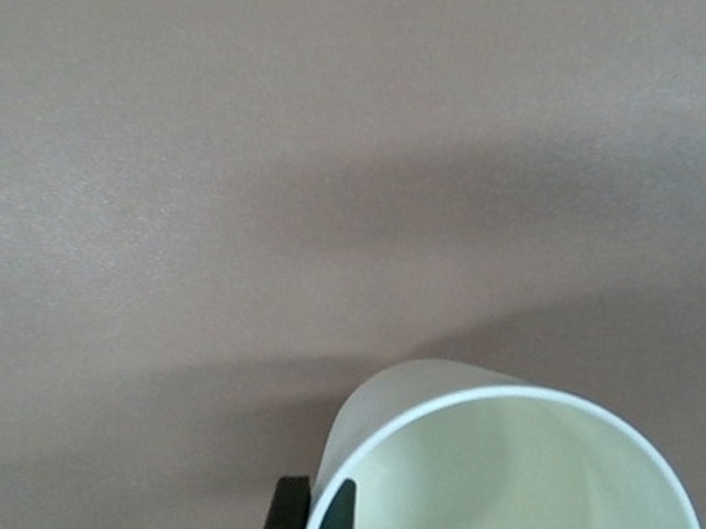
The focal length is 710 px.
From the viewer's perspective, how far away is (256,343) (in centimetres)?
22.8

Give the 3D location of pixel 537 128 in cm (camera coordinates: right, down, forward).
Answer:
(6.0, -4.4, 23.0)

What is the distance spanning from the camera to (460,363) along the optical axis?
0.214 metres

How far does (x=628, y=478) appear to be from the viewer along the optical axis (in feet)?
0.510

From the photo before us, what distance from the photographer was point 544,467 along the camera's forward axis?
0.198 meters

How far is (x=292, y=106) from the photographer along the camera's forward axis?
0.224 m

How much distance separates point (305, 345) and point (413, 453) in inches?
1.91

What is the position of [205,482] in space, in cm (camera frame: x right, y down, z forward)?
(-4.8, 7.2, 23.0)

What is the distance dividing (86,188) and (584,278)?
163 mm

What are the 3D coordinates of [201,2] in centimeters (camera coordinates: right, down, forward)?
(-4.7, -8.1, 22.0)

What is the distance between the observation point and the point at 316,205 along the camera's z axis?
0.743 feet

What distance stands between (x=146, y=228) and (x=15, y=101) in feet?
0.182

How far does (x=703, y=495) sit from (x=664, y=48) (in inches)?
6.02

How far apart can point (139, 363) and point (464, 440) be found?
0.347ft

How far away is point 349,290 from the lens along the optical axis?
0.752 feet

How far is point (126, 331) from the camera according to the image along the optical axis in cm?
22.5

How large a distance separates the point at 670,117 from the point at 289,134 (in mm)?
125

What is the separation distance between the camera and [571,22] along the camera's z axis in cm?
22.8
